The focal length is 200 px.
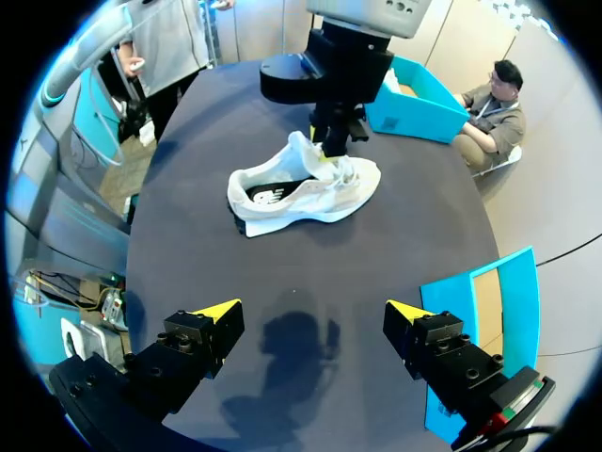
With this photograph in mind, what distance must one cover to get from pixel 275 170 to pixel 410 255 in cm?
30.6

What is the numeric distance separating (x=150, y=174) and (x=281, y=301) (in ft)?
1.585

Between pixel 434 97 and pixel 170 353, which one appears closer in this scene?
pixel 170 353

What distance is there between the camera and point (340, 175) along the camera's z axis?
31.1 centimetres

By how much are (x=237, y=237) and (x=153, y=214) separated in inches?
9.36

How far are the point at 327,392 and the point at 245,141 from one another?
1.863ft

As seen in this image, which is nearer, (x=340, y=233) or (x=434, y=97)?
(x=340, y=233)

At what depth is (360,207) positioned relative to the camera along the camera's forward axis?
39.4cm

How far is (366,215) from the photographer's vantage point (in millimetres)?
389

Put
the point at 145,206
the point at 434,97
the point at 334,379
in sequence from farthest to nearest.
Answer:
1. the point at 434,97
2. the point at 145,206
3. the point at 334,379

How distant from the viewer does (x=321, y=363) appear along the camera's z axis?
0.287 meters

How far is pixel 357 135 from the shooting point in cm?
16.9

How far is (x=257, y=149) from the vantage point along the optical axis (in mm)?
427

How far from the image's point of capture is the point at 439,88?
1.502ft

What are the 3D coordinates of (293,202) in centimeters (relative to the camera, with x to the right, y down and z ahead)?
(-3.2, -4.3, 29.4)

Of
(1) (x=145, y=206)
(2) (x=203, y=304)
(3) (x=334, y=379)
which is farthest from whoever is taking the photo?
(1) (x=145, y=206)

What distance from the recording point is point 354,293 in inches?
13.19

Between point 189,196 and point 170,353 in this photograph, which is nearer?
point 170,353

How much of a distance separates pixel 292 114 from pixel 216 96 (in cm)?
31.2

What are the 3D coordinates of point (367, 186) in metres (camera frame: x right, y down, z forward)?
(0.098, -0.082, 0.351)

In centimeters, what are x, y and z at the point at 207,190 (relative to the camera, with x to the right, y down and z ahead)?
(-23.2, -8.9, 38.0)

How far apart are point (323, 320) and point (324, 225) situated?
174mm

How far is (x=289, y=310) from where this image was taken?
1.039 feet
